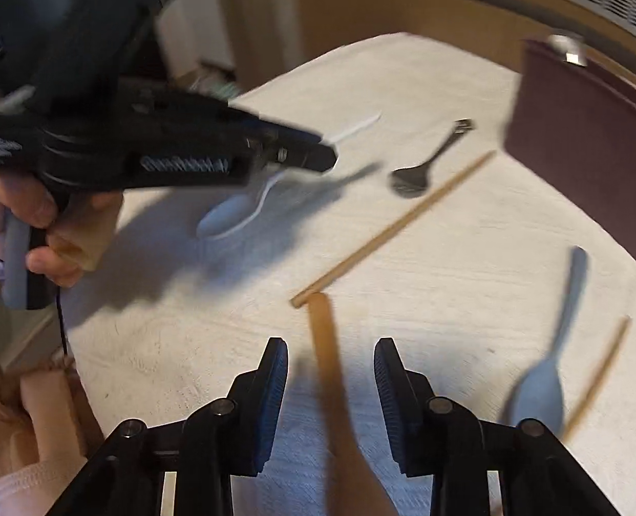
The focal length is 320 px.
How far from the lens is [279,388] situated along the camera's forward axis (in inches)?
3.64

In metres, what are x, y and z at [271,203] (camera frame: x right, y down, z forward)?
(-0.032, -0.038, 0.217)

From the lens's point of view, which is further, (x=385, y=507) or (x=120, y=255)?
(x=120, y=255)

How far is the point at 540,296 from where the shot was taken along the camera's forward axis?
6.11 inches

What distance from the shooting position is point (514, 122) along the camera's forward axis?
0.20 meters

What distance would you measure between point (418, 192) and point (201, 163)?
0.496ft

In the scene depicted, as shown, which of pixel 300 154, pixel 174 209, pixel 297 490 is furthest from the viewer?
pixel 174 209

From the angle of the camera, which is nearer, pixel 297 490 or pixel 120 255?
pixel 297 490

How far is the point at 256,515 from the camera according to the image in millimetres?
109

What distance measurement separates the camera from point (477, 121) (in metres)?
0.26

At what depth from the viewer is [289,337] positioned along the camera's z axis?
161 millimetres

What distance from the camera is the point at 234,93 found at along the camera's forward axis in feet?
4.11

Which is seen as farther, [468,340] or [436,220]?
[436,220]

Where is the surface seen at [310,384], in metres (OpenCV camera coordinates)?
(-0.004, 0.062, 0.146)

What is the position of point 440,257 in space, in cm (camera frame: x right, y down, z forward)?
(7.3, -0.1, 17.9)

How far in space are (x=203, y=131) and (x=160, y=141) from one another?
0.02m

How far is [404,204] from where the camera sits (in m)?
0.20

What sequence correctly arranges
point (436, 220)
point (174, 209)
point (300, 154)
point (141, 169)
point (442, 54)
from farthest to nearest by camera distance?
point (442, 54) → point (174, 209) → point (436, 220) → point (300, 154) → point (141, 169)

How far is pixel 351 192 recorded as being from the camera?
214mm

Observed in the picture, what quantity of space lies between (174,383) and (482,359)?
0.540 feet

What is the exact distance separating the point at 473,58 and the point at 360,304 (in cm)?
42.5

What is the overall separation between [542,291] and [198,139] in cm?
19.9

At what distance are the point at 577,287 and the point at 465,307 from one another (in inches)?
3.38
